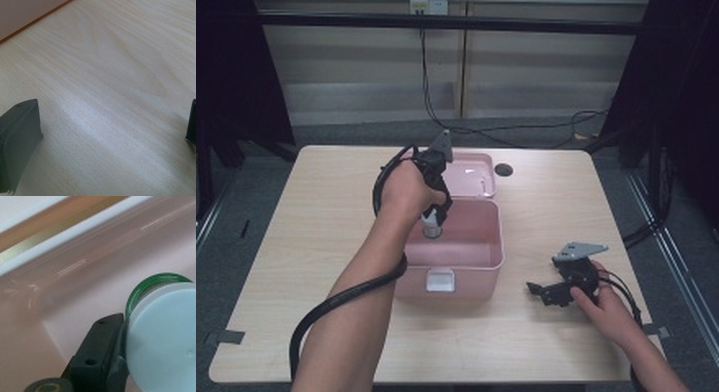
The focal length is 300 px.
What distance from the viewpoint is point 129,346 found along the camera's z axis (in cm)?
9.1

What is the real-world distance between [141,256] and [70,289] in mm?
56

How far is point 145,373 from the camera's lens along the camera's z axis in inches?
3.61

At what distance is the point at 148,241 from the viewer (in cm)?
21.7

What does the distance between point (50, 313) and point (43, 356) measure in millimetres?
32

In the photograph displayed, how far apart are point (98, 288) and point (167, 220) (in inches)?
2.74

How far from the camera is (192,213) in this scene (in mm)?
212

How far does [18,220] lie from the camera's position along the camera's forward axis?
4.13 inches

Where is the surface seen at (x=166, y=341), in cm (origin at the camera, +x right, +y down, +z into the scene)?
(2.1, 1.4, 9.0)

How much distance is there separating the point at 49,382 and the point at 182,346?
4.1 centimetres

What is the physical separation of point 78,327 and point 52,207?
13.6 centimetres

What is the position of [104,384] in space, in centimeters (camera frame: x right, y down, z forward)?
(0.2, 2.2, 7.4)

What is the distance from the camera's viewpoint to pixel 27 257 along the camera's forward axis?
101 millimetres

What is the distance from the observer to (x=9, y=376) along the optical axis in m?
0.162

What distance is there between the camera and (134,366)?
3.62 inches

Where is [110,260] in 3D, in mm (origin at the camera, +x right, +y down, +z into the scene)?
(10, -24, 221)

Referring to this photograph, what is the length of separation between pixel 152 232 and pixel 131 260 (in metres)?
0.025

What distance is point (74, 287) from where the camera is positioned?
0.740ft
